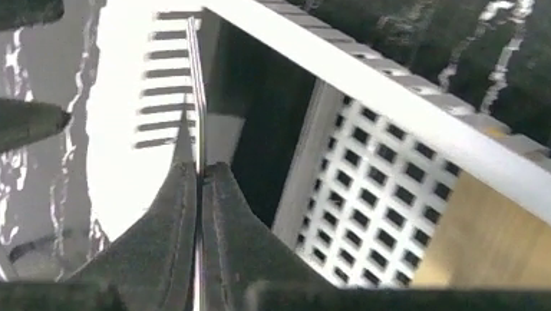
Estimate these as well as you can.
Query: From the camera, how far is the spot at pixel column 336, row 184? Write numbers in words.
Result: Nineteen centimetres
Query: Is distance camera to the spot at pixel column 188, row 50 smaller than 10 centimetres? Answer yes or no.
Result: No
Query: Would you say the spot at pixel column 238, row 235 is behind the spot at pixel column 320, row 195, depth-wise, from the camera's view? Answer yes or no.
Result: No
